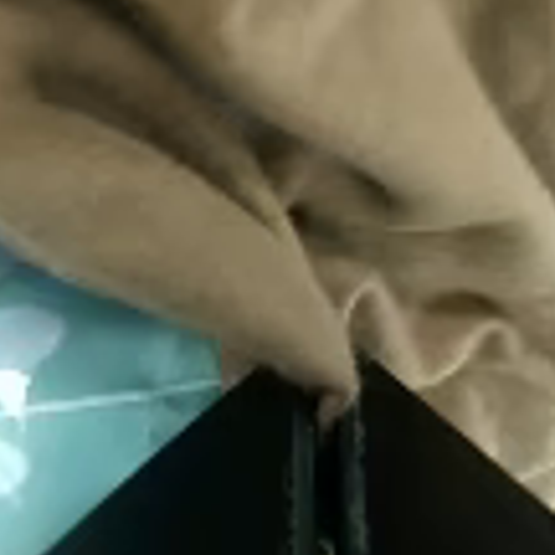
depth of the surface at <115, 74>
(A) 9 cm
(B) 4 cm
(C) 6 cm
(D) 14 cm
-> (D)
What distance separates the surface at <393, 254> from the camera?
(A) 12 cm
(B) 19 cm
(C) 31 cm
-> (B)
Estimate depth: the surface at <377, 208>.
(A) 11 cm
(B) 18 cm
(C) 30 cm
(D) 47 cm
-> (B)
